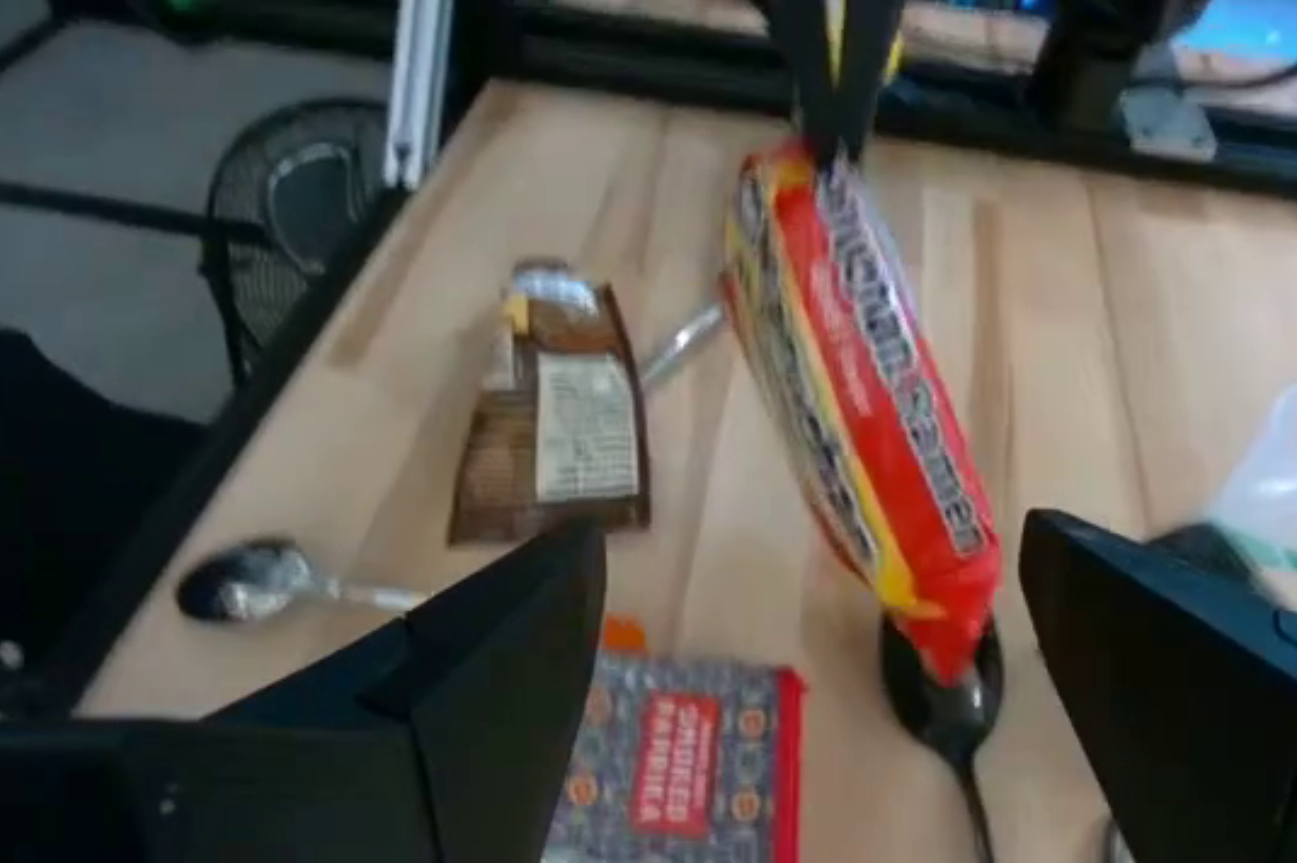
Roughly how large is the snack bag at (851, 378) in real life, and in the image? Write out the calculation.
Physical size: about 11.9 cm
Endpoints: (760, 155), (969, 665)
Size in pixels = sqrt((969 - 760)^2 + (665 - 155)^2) = 551 px
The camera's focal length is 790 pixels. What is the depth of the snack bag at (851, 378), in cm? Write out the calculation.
Depth = focal length * physical size / size in pixels = 790 * 11.9 / 551 = 17.1 cm
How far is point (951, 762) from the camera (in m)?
0.268
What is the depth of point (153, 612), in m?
0.275
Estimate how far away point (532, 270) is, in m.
0.339
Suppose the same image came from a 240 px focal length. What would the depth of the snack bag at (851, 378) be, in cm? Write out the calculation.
Depth = focal length * physical size / size in pixels = 240 * 11.9 / 551 = 5.2 cm
